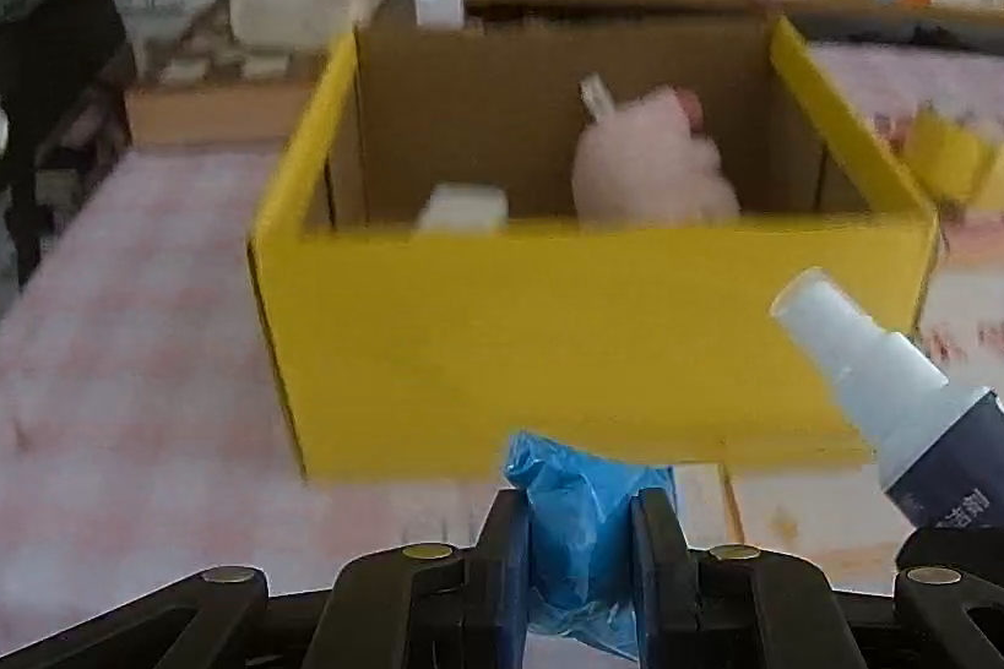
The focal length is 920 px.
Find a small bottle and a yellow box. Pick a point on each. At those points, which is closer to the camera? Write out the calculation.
Small bottle: pixel (958, 464), depth ≈ 17.2 cm
Yellow box: pixel (618, 343), depth ≈ 32.1 cm
Compare the depths: 17.2 < 32.1
Answer: small bottle
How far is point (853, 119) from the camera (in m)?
0.374
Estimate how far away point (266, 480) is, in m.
0.354
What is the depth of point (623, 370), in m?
0.329
